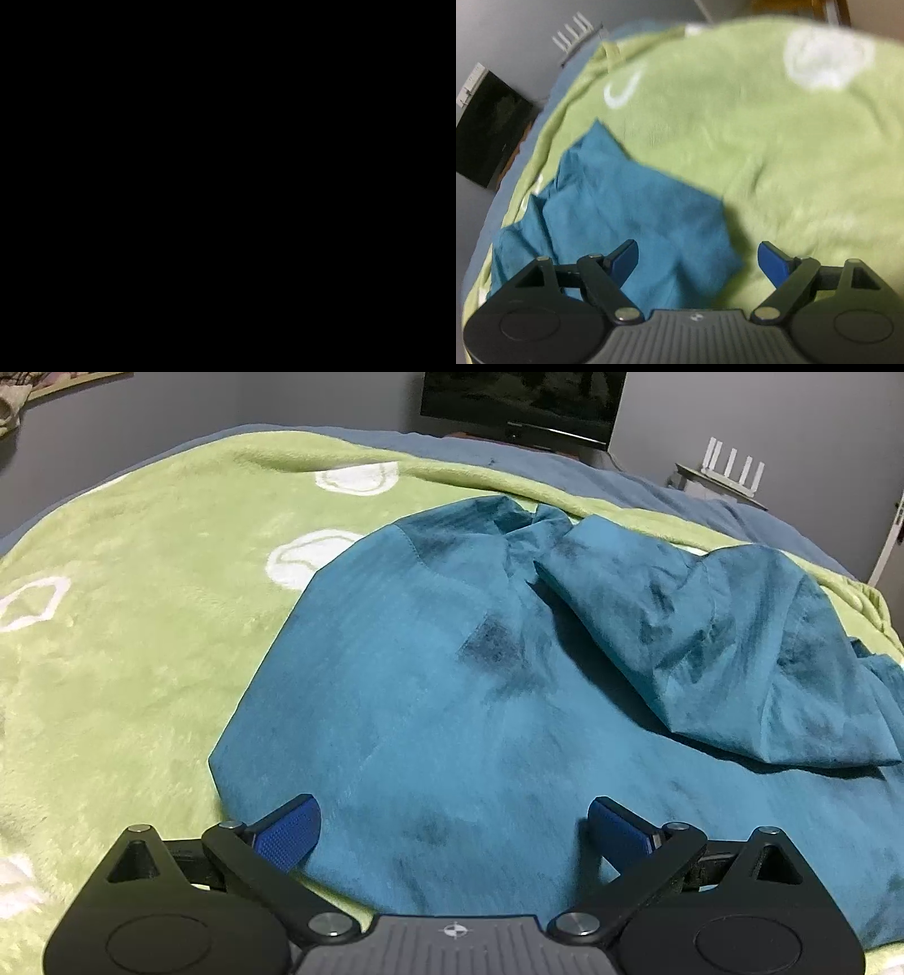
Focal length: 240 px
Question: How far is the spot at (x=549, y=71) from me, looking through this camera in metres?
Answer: 1.45

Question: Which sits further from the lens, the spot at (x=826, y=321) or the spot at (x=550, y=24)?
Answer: spot at (x=550, y=24)

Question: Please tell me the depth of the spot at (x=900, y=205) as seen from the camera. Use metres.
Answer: 0.14

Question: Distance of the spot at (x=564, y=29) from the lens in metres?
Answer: 1.33

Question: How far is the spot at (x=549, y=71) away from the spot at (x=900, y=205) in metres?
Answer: 1.96

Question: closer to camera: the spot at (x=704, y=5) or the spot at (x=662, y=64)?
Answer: spot at (x=662, y=64)

